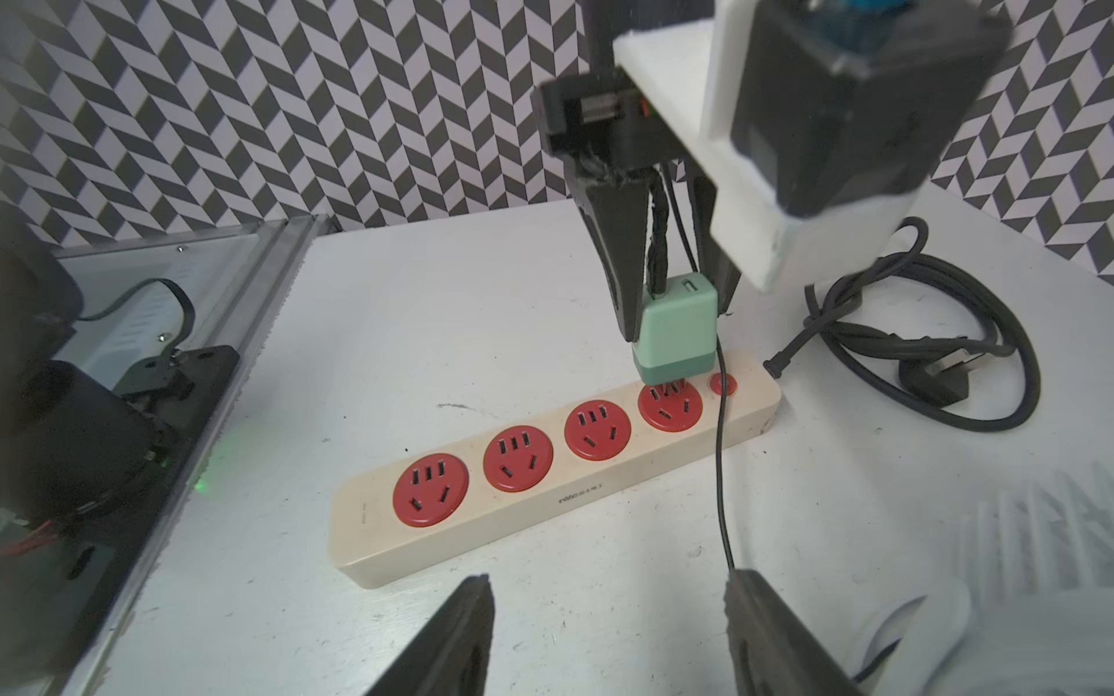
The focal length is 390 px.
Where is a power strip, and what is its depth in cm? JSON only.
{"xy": [438, 489], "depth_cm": 19.7}
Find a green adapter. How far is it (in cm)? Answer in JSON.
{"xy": [675, 346], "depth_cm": 19.5}
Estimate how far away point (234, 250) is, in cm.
42.1
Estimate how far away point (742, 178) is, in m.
0.082
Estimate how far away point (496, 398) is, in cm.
27.1
